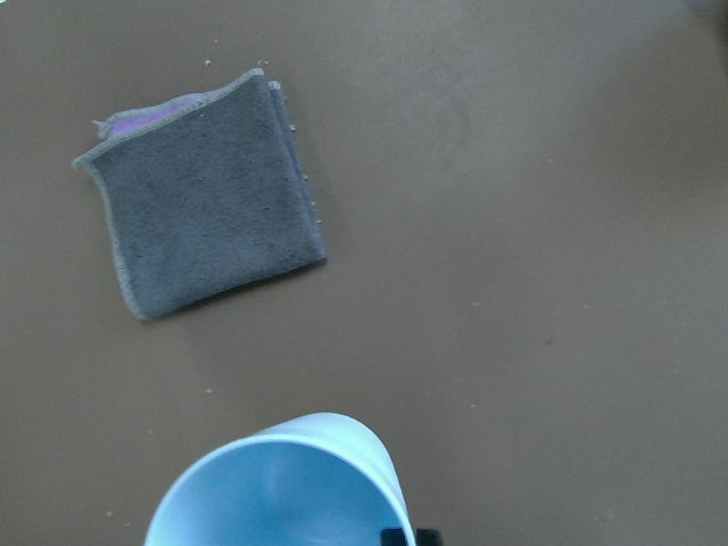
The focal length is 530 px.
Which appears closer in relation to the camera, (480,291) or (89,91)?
(480,291)

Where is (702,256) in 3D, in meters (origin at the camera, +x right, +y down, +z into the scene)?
(0.180, -0.008, 0.281)

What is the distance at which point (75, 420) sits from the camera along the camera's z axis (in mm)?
326

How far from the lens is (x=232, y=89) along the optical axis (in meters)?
0.324

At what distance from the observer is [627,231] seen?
0.947 ft

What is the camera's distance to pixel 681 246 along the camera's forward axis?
0.283 metres

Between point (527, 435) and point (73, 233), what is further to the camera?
point (73, 233)

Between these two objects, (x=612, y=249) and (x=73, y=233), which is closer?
(x=612, y=249)

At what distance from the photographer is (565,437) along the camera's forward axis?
28.0cm

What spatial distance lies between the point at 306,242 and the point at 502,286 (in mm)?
114

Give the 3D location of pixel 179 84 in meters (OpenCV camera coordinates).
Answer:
(-0.121, -0.122, 0.343)

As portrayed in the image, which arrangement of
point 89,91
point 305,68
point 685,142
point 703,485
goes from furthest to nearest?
point 89,91 → point 305,68 → point 685,142 → point 703,485

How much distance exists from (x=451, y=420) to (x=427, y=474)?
32mm

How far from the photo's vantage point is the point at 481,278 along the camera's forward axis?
0.977ft

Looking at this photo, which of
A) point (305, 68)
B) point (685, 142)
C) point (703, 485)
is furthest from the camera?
point (305, 68)

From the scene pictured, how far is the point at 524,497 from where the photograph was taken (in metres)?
0.280

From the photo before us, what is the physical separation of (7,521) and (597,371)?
1.195 ft

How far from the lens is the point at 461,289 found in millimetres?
299

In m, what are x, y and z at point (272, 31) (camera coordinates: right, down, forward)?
(-0.060, -0.154, 0.337)

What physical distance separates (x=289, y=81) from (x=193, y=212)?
102mm

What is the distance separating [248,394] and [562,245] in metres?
0.200

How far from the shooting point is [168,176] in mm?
326

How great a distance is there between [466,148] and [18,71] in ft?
1.028
